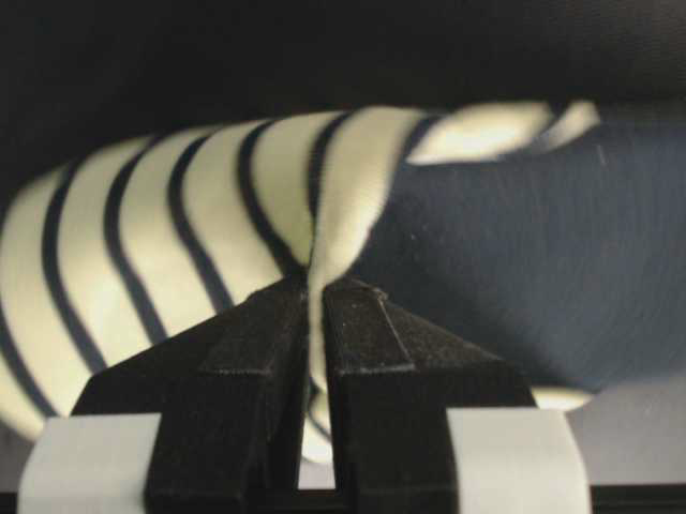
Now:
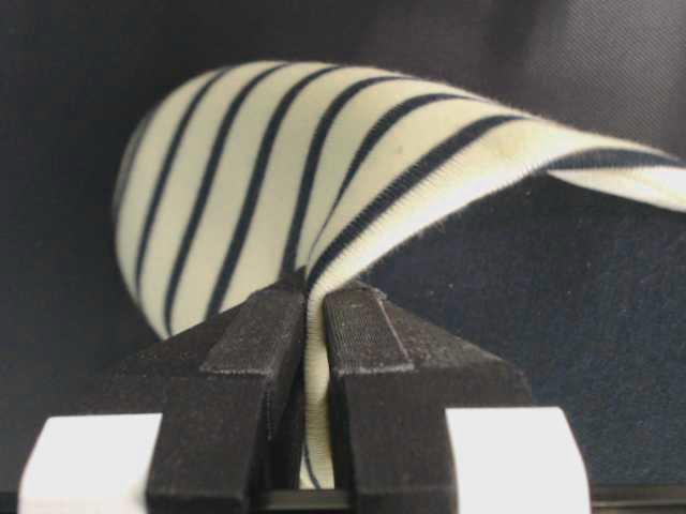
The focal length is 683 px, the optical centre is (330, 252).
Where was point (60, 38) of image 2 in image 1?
out of view
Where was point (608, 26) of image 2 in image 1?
out of view
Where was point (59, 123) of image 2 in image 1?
out of view
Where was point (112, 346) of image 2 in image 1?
out of view
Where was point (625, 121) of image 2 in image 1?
out of view
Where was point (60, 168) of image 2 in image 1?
out of view
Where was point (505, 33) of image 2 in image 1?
out of view
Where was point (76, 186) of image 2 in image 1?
out of view
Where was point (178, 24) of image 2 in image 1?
out of view
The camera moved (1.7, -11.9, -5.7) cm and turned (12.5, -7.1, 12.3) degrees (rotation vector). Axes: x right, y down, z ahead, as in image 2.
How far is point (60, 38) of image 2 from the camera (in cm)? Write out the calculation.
Match in image 1: out of view, so can't triangulate
Depth ~ 23.4 cm
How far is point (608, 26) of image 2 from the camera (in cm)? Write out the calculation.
Match in image 1: out of view, so can't triangulate
Depth ~ 22.2 cm
